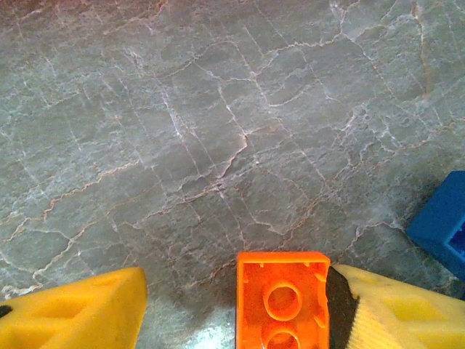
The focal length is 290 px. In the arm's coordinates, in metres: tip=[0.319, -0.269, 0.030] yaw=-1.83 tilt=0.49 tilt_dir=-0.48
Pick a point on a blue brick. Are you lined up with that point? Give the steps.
Blue brick: pixel (445, 229)
Where the gripper would land: (230, 274)
Gap right in the picture ≈ 0.071 m
Gap up in the picture ≈ 0.016 m
Picture right, in the arm's axes = (cos(yaw), sin(yaw)) = (cos(-1.83), sin(-1.83)) = (-0.256, -0.967)
Picture up, in the arm's axes = (-sin(yaw), cos(yaw)) = (0.967, -0.256)
Move = gap right · picture right + gap up · picture up = 0.071 · (-0.256, -0.967) + 0.016 · (0.967, -0.256) = (-0.003, -0.073) m
Goal = tip + move = (0.319, -0.269) + (-0.003, -0.073) = (0.316, -0.342) m
Length of the move = √((-0.003)² + (-0.073)²) = 0.073 m
Lined up (within 0.02 m)? 0.073 ≥ 0.02, so no
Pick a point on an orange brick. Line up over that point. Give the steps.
Orange brick: pixel (283, 300)
Where the gripper would land: (230, 274)
Gap right in the picture ≈ 0.019 m
Gap up in the picture ≈ -0.009 m
Picture right, in the arm's axes = (cos(yaw), sin(yaw)) = (cos(-1.83), sin(-1.83)) = (-0.256, -0.967)
Picture up, in the arm's axes = (-sin(yaw), cos(yaw)) = (0.967, -0.256)
Move = gap right · picture right + gap up · picture up = 0.019 · (-0.256, -0.967) + (-0.009) · (0.967, -0.256) = (-0.014, -0.016) m
Goal = tip + move = (0.319, -0.269) + (-0.014, -0.016) = (0.305, -0.285) m
Length of the move = √((-0.014)² + (-0.016)²) = 0.021 m
Lined up to begin with (within 0.02 m)? 0.021 ≥ 0.02, so no
